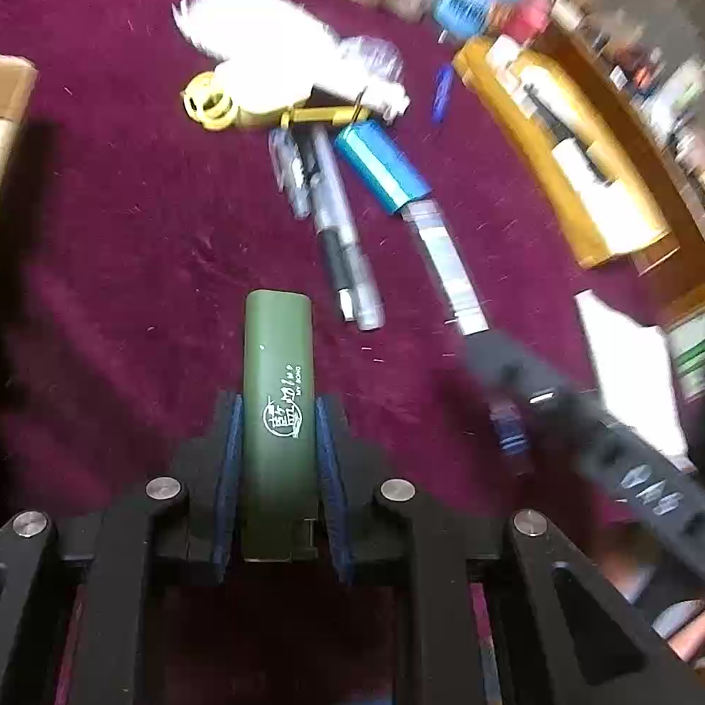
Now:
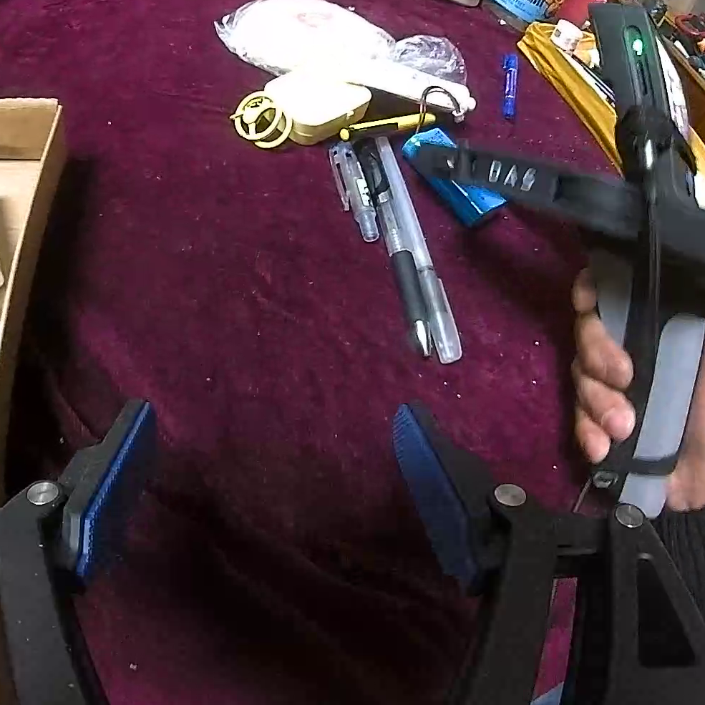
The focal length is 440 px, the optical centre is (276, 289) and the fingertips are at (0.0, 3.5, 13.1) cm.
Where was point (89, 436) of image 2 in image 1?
[37, 375]
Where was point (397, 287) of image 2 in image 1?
[324, 260]
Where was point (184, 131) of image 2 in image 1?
[137, 106]
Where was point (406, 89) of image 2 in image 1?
[344, 89]
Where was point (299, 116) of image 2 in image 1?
[243, 104]
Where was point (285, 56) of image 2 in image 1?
[234, 45]
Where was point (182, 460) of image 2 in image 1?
[127, 404]
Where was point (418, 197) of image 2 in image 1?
[348, 182]
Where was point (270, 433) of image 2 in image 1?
[206, 384]
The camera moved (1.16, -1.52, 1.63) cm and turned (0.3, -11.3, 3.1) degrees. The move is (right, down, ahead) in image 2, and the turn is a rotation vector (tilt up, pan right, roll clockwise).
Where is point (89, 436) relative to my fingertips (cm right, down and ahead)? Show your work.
Same point in image 1: (37, 375)
Lens distortion: too large to triangulate
Estimated depth ~ 14.3 cm
Right of the camera ~ -6.8 cm
Down from the camera ~ 5.3 cm
Offset = (right, down, depth) - fingertips = (-6.8, 5.3, 14.3) - (0.0, 3.5, 13.1) = (-6.8, 1.8, 1.2) cm
Between the fingers? no
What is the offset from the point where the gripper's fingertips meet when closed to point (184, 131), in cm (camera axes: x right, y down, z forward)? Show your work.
Same point in image 1: (137, 106)
Lens distortion: too large to triangulate
Estimated depth ~ 23.5 cm
Right of the camera ~ -5.3 cm
Down from the camera ~ -9.0 cm
Offset = (right, down, depth) - fingertips = (-5.3, -9.0, 23.5) - (0.0, 3.5, 13.1) = (-5.3, -12.5, 10.4) cm
Between the fingers? no
